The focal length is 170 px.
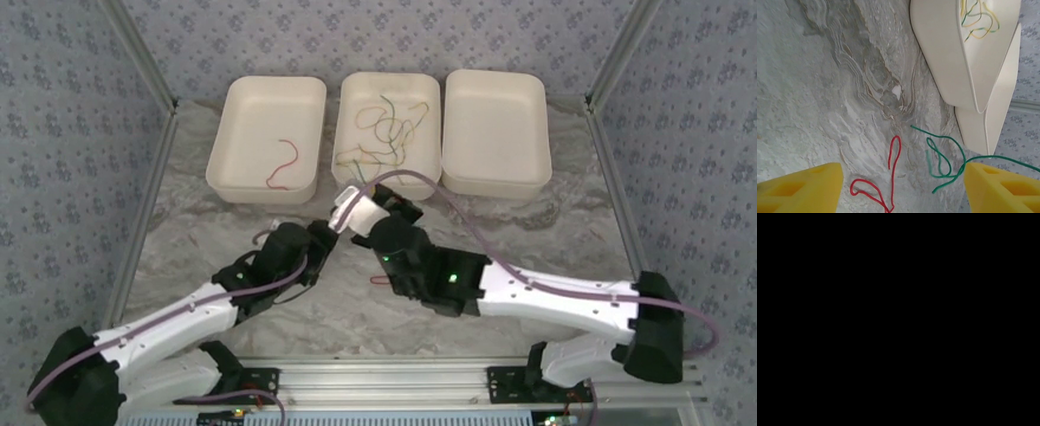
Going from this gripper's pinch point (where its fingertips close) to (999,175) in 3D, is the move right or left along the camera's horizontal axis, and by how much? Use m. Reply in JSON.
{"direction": "right", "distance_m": 0.041}

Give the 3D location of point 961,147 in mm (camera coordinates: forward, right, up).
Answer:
(516, 180, -120)

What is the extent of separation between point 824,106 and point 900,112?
0.387 feet

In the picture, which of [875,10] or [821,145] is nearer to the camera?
[821,145]

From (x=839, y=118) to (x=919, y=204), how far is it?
293 millimetres

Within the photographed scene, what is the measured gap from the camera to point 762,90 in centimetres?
12.8

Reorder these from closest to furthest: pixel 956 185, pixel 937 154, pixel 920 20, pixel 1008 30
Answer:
pixel 920 20, pixel 937 154, pixel 1008 30, pixel 956 185

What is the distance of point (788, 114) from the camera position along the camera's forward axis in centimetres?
14.4

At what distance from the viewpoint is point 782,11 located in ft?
0.423

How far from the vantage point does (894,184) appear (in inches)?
11.13

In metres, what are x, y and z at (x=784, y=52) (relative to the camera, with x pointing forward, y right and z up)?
(0.134, -0.091, 0.042)

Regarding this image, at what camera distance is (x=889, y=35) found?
21.7cm

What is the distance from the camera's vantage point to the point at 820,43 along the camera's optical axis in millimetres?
154

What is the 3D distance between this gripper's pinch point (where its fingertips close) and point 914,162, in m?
0.238

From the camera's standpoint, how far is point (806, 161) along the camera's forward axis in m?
0.164

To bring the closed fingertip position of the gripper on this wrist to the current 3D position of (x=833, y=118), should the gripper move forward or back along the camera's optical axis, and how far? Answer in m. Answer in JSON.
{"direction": "forward", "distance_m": 0.085}

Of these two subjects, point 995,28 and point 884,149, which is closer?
point 884,149

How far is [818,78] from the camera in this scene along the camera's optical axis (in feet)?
0.520

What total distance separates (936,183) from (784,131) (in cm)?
37.2

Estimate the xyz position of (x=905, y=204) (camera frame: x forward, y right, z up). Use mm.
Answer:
(323, 10, -183)

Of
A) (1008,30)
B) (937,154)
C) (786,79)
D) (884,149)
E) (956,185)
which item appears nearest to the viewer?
(786,79)

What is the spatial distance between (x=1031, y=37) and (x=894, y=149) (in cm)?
56.1

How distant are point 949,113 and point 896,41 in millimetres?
238

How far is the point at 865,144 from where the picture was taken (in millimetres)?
219

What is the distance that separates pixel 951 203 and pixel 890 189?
365mm

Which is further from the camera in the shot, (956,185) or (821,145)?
(956,185)

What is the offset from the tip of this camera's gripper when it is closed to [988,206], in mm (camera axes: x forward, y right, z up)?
(-23, 34, -6)
